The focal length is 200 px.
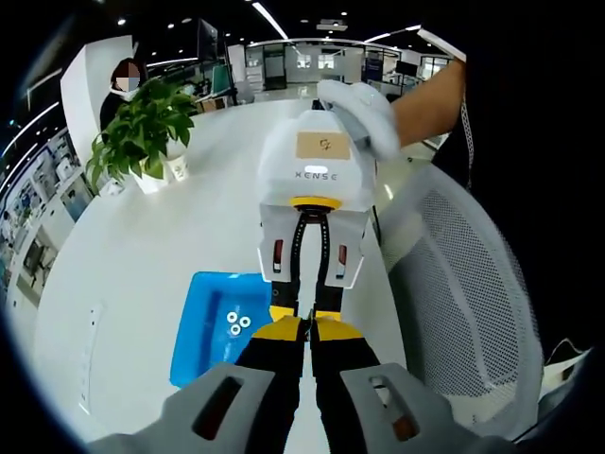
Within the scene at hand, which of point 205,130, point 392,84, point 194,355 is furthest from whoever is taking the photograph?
point 392,84

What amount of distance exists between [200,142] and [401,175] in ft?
6.053

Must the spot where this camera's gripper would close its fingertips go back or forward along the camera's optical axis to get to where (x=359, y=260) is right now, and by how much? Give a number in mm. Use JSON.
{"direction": "forward", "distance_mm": 37}

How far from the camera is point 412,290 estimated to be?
278 mm

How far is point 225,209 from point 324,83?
0.379m

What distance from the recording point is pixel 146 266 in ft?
1.014

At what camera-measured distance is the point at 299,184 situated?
9.2 centimetres

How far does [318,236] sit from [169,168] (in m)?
0.495

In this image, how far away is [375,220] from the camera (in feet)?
1.245

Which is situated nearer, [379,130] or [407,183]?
[379,130]

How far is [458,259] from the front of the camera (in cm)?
21.5

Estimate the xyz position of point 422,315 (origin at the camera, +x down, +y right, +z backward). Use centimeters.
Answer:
(13.0, 17.3, -24.1)

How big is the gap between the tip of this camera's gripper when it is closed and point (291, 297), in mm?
42

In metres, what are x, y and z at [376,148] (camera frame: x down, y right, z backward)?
(-0.044, 0.039, -0.098)

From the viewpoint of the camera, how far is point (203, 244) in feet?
1.153

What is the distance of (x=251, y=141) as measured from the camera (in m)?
0.699

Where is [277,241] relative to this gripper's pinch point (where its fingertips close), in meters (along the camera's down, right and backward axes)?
(-0.048, -0.026, -0.042)

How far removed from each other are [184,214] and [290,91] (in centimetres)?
554.7

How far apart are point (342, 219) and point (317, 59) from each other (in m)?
6.169

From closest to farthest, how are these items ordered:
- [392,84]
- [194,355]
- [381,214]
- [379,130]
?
[379,130]
[194,355]
[381,214]
[392,84]

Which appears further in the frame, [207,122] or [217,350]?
[207,122]

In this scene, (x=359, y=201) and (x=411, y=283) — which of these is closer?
(x=359, y=201)

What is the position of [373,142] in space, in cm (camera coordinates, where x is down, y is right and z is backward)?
(-4.7, 3.7, -9.7)

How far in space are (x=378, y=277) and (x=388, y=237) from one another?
3.93 inches

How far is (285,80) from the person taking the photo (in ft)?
15.136

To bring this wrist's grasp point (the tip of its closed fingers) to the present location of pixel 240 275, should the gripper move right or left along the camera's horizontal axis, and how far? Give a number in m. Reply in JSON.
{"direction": "left", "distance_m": 0.089}

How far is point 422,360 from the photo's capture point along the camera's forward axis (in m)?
0.199
